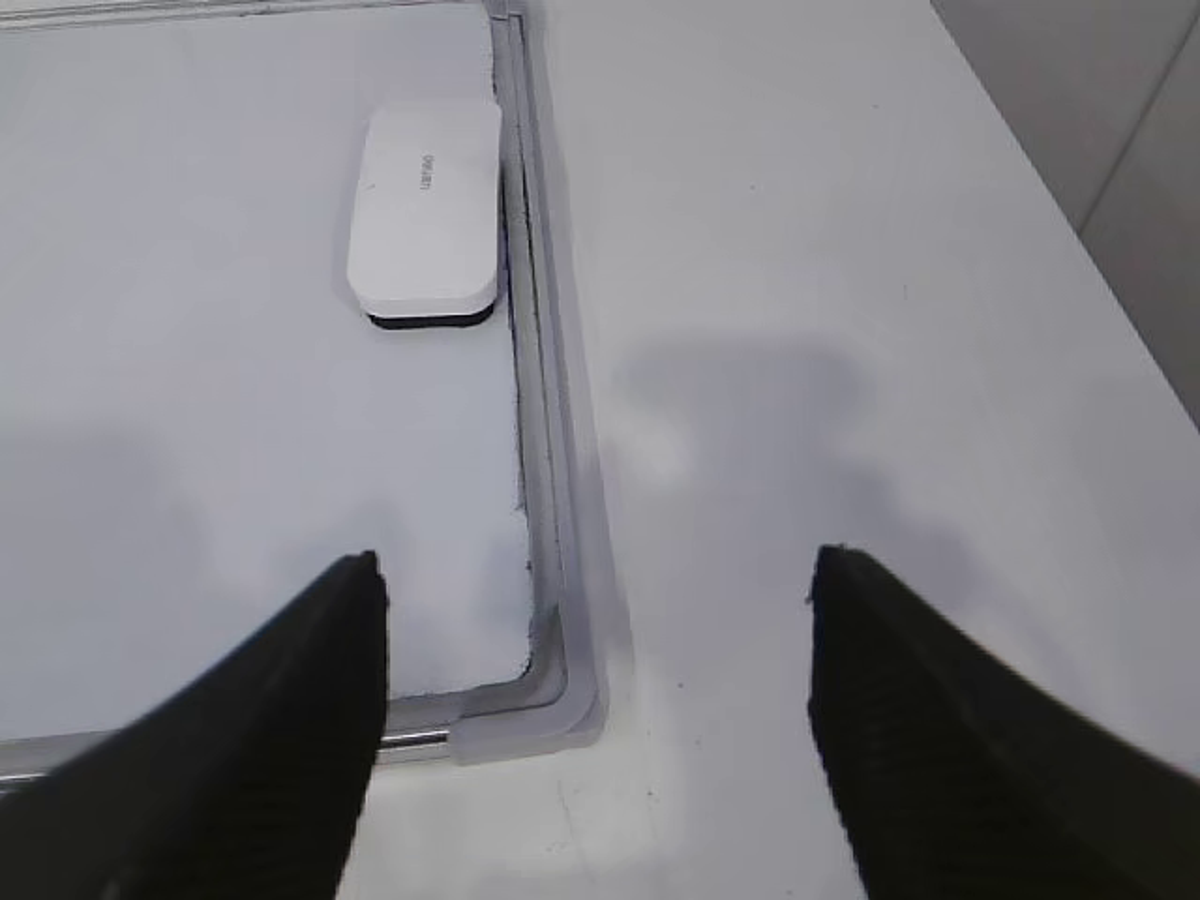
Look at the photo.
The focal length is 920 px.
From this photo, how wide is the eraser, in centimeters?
The eraser: about 6.2 cm.
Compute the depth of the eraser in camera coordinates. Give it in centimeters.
Maybe 39.0 cm.
